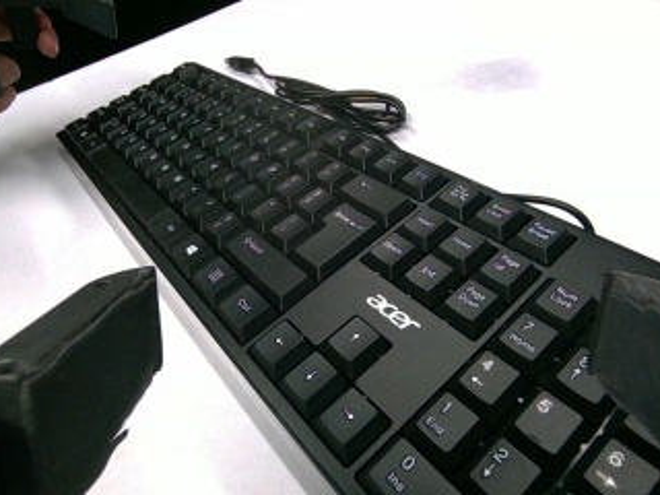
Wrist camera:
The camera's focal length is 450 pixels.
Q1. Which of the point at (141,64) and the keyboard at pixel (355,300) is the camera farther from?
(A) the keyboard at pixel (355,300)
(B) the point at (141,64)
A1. B

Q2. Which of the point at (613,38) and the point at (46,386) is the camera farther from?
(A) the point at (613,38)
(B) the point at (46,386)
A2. A

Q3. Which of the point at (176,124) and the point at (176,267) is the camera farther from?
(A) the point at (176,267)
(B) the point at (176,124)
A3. B

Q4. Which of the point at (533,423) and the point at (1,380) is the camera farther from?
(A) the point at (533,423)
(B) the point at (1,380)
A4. A

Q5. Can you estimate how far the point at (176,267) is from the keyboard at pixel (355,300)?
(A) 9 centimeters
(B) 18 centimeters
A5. A

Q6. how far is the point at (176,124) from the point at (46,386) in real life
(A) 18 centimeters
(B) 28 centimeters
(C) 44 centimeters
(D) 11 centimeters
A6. B

